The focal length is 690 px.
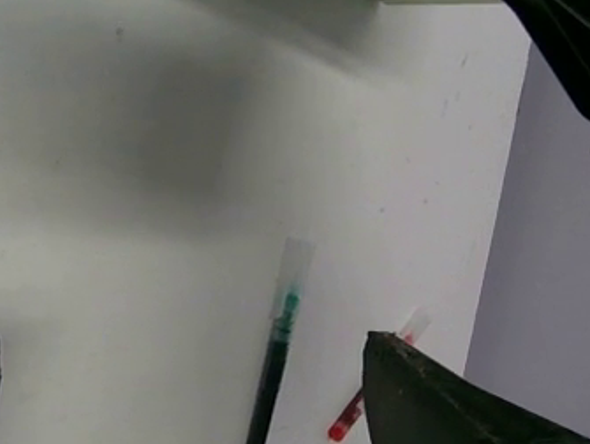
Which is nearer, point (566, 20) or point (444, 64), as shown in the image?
point (566, 20)

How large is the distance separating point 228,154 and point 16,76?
117mm

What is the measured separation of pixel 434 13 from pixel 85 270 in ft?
1.060

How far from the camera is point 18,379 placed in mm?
228

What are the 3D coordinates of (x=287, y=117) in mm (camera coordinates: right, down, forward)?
(-4, -51, 348)

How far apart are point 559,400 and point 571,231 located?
166 millimetres

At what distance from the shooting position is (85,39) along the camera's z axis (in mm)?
231

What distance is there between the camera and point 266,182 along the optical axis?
0.342 metres

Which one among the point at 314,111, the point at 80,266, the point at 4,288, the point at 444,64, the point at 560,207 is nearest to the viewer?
the point at 4,288

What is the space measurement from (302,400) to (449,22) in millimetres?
278

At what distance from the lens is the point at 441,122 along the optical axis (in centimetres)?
52.4

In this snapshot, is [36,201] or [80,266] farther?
[80,266]

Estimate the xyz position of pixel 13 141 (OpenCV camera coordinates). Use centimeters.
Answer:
(-8.9, -2.6, 21.2)

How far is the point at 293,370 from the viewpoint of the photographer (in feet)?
1.306

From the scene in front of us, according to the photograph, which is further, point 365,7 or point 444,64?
point 444,64

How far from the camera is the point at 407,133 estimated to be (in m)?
0.477

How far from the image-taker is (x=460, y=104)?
550mm

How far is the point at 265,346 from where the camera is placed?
367 millimetres

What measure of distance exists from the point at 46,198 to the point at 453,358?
51.2 cm

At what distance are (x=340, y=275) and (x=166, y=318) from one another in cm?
15.9

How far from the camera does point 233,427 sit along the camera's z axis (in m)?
0.355

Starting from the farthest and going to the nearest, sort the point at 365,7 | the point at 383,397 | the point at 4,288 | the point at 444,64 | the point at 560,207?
1. the point at 560,207
2. the point at 444,64
3. the point at 365,7
4. the point at 4,288
5. the point at 383,397

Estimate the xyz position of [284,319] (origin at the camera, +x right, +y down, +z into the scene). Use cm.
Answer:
(-0.6, 5.3, 37.4)
